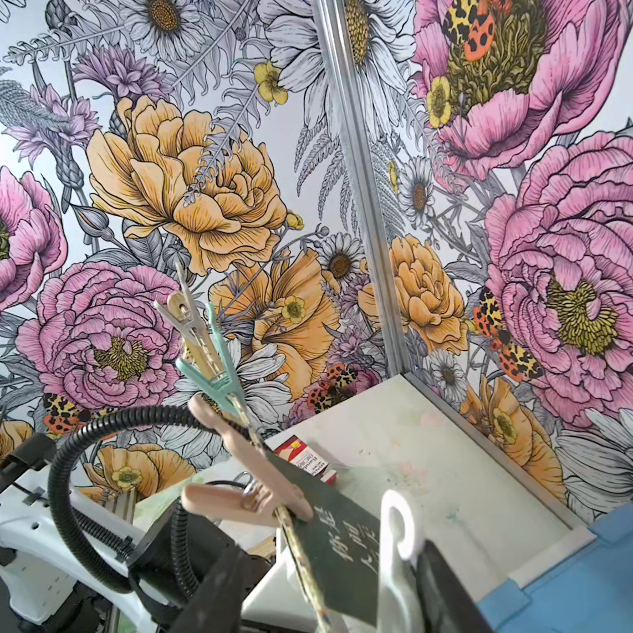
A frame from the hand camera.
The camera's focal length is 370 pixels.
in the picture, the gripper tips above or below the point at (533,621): above
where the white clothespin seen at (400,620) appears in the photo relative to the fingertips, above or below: below
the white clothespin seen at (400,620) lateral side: right
